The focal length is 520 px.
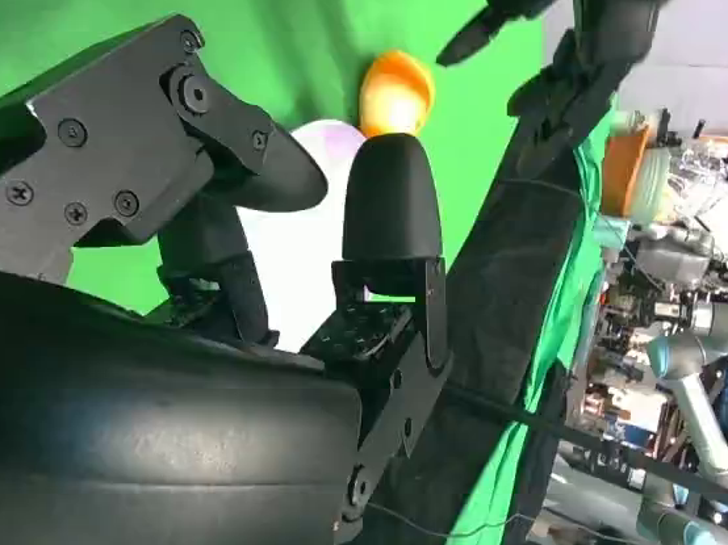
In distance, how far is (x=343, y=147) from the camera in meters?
0.34

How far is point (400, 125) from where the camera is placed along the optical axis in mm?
364

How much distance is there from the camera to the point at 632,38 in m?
0.24

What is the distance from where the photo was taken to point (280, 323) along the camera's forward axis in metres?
0.34

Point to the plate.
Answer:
[293,252]

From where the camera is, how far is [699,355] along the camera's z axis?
0.91m

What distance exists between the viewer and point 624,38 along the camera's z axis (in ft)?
0.78

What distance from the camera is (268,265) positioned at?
32.4cm
